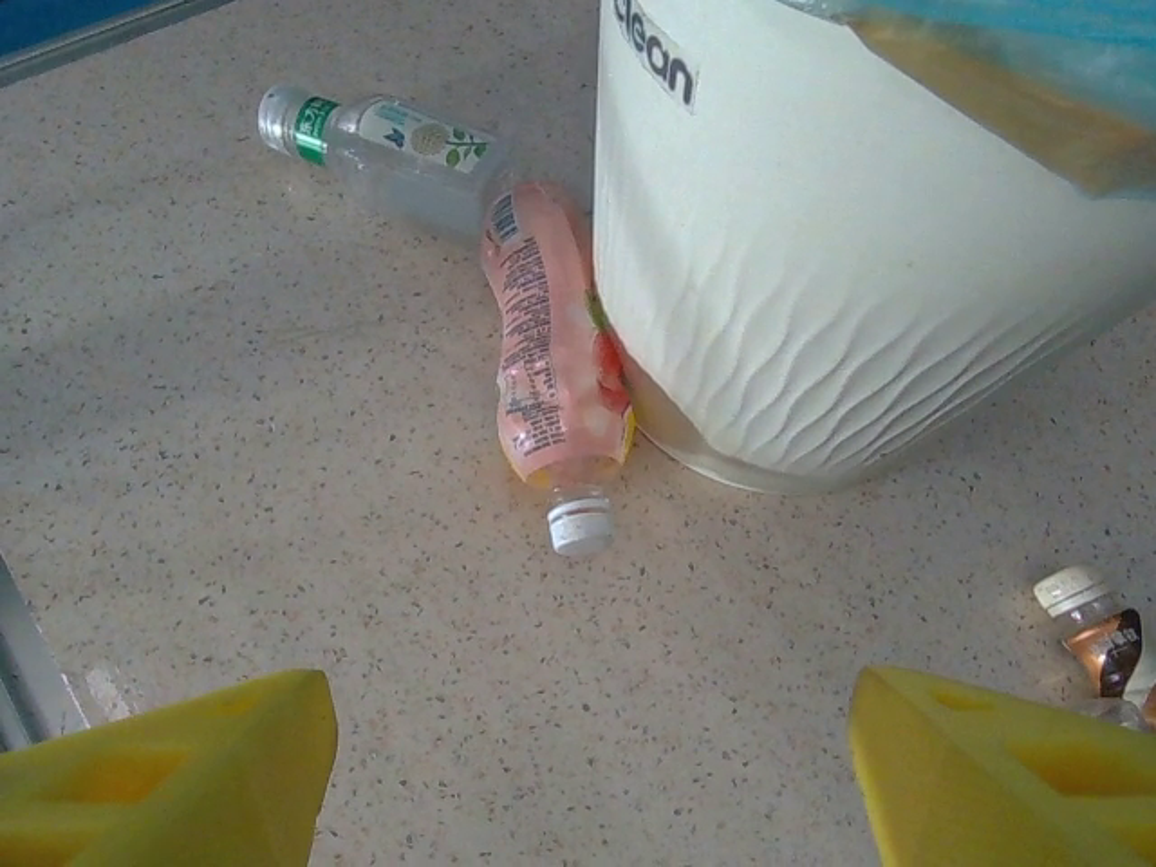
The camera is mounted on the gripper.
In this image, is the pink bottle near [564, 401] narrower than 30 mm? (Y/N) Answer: N
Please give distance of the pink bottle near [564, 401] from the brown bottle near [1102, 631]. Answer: The distance separating the pink bottle near [564, 401] and the brown bottle near [1102, 631] is roughly 287 mm.
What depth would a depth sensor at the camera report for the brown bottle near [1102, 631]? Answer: Relative to the camera, the brown bottle near [1102, 631] sits at a depth of 343 mm.
